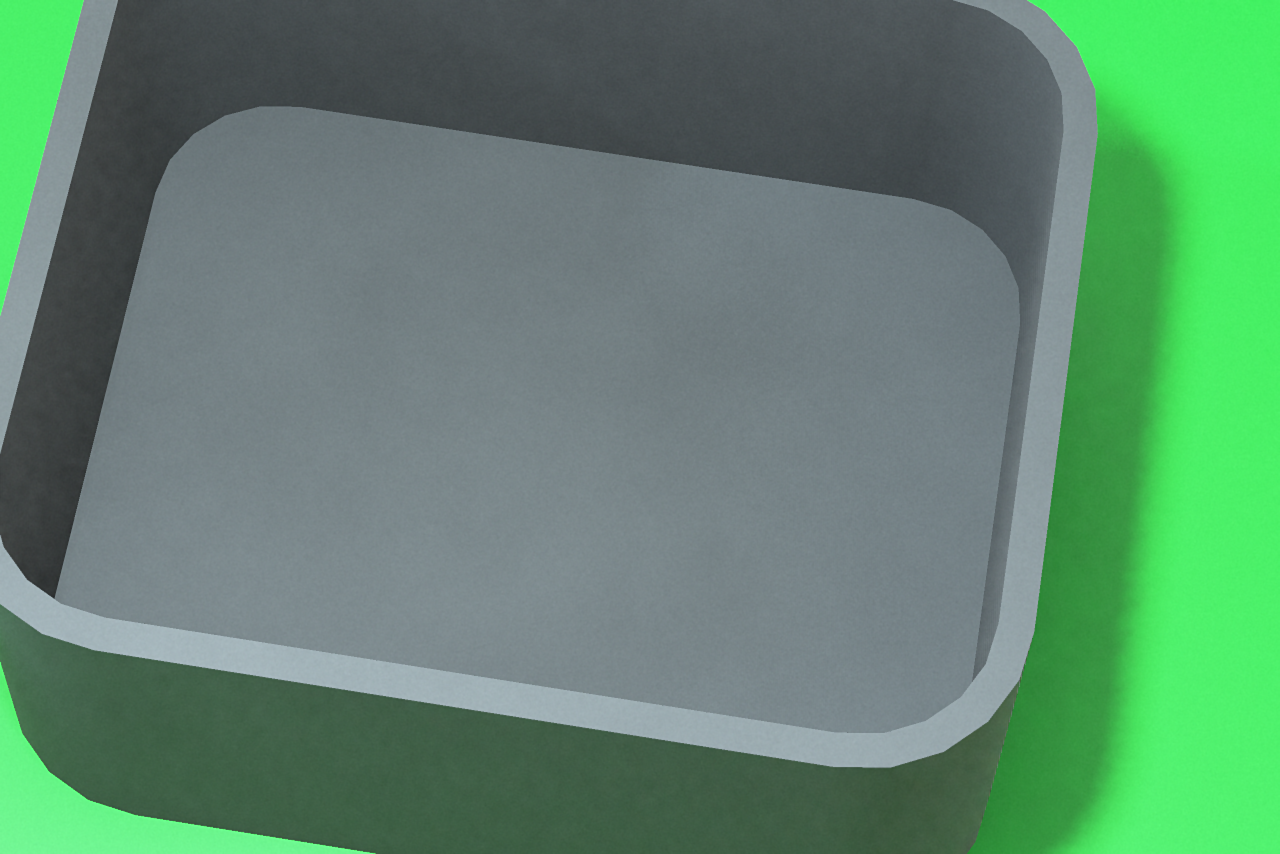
camera to the bin at (541, 417) distance pls
1: 1.131 m 2: 0.761 m
2: 0.761 m

What's the camera's distance to the surface at (641, 524)?
1: 0.751 m 2: 0.526 m
1: 0.751 m

How far apart are the bin at (541, 417) and the surface at (438, 695) in real space, point to point?
1: 0.196 m 2: 0.114 m
2: 0.114 m

